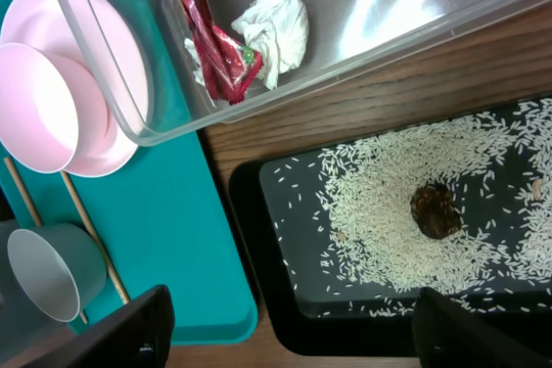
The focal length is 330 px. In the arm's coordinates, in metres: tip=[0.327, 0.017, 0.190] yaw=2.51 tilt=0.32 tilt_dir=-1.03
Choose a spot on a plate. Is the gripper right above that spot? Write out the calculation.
Plate: at (36, 27)
Going straight down, the gripper lands at: (363, 157)
Error right in the picture ~ -0.329 m
Error up in the picture ~ 0.110 m
Picture right, in the arm's axes = (cos(yaw), sin(yaw)) = (cos(2.51), sin(2.51)) = (-0.807, 0.590)
Picture up, in the arm's axes = (-sin(yaw), cos(yaw)) = (-0.590, -0.807)
Move = error right * picture right + error up * picture up = -0.329 * (-0.807, 0.590) + 0.110 * (-0.590, -0.807) = (0.201, -0.283) m
Target = tip + move = (0.327, 0.017) + (0.201, -0.283) = (0.528, -0.266) m
Length of the move = sqrt(0.201**2 + (-0.283)**2) = 0.347 m
Lined up (within 0.02 m)? 0.347 >= 0.02, so no
